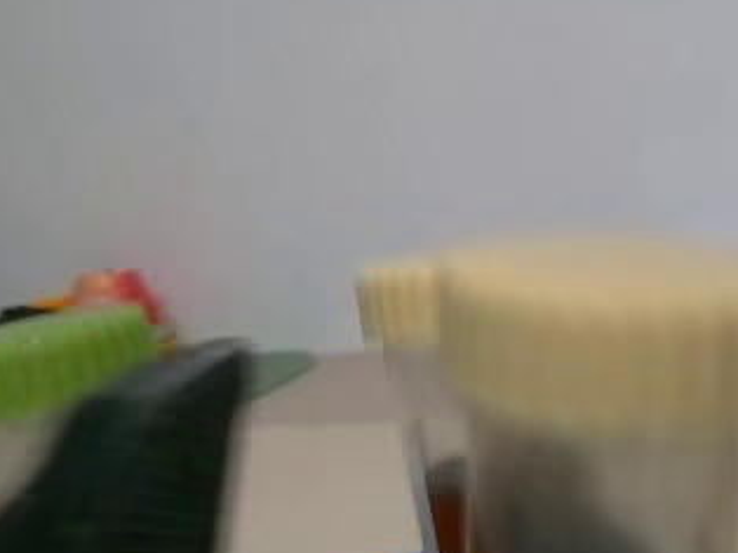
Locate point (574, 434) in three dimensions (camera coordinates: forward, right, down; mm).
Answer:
(76, 17, 13)

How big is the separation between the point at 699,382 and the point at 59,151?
32.25 inches

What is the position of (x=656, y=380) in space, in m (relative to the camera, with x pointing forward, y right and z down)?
(0.074, 0.024, 0.008)

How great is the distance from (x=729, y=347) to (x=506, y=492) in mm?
23

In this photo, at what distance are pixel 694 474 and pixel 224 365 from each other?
4.6 centimetres

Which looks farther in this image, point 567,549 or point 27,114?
point 27,114

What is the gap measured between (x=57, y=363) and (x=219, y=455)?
6.7cm

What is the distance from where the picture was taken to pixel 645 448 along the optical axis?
0.076 m

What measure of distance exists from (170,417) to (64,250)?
80.7 cm

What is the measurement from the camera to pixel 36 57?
826mm

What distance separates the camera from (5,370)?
14.9cm

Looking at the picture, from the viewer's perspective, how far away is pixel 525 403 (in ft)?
0.257

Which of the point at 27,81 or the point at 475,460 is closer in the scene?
the point at 475,460

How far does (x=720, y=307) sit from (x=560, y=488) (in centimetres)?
2.0

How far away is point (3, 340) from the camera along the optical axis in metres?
0.154

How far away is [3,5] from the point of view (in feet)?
2.730

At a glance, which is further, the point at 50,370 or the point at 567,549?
the point at 50,370

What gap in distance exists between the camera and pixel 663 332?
7.3 cm

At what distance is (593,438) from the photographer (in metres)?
0.076

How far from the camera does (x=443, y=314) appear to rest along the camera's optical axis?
8.9cm

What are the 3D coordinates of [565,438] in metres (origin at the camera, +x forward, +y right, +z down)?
(0.077, 0.017, 0.014)

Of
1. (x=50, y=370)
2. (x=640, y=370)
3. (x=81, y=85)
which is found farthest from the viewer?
(x=81, y=85)

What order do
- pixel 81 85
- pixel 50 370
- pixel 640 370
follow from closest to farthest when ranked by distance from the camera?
pixel 640 370 → pixel 50 370 → pixel 81 85
